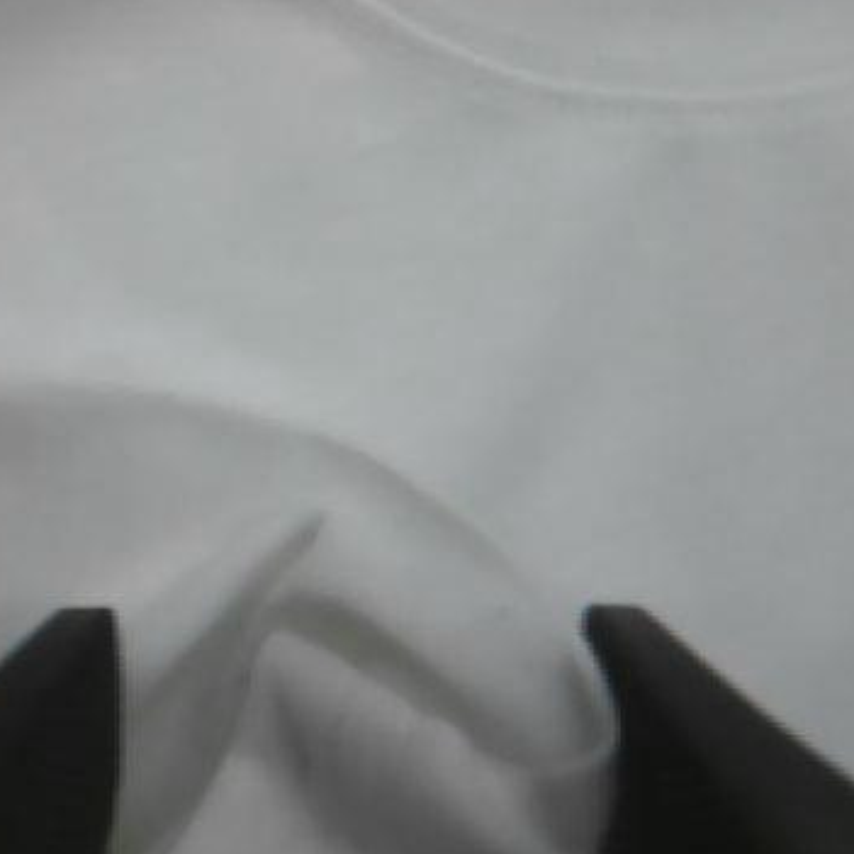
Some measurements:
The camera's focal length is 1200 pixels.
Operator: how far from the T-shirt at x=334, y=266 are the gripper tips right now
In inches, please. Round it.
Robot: 2 inches.
